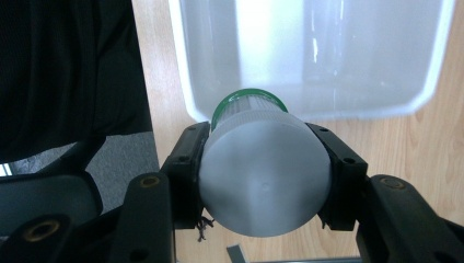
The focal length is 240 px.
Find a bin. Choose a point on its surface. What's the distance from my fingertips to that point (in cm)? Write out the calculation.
Where the fingertips would meet: pixel (250, 145), depth ≈ 11.2 cm
Bin: pixel (327, 66), depth ≈ 28.2 cm
Forward = object depth − fingertip depth = 28.2 − 11.2 = 17.0 cm
Right of the fingertips ≈ 10.5 cm
Down from the fingertips ≈ -8.4 cm
Distance = √(forward² + right² + down²) = √(17.0² + 10.5² + (-8.4)²) = 21.7 cm
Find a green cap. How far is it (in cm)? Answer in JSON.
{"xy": [250, 93], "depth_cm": 12.6}
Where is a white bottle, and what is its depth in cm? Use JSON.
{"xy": [265, 180], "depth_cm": 7.5}
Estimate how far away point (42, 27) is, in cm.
26.3
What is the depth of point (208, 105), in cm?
28.4
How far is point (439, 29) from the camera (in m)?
0.27
